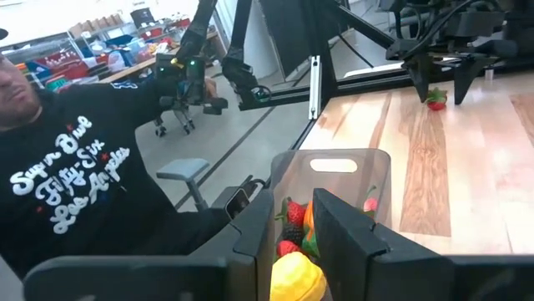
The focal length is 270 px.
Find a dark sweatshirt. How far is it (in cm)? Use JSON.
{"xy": [86, 206], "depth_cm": 69.3}
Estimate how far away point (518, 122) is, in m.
0.365
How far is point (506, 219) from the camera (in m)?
0.256
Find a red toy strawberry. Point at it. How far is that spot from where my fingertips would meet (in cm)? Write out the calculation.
Where the fingertips would meet: at (294, 198), depth ≈ 10.9 cm
Red toy strawberry: at (436, 99), depth ≈ 46.1 cm
Forward = object depth - fingertip depth = 46.1 - 10.9 = 35.2 cm
Right of the fingertips ≈ 27.9 cm
Down from the fingertips ≈ -11.0 cm
Straight-line distance = sqrt(forward^2 + right^2 + down^2) = sqrt(35.2^2 + 27.9^2 + (-11.0)^2) = 46.2 cm
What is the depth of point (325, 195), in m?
0.097
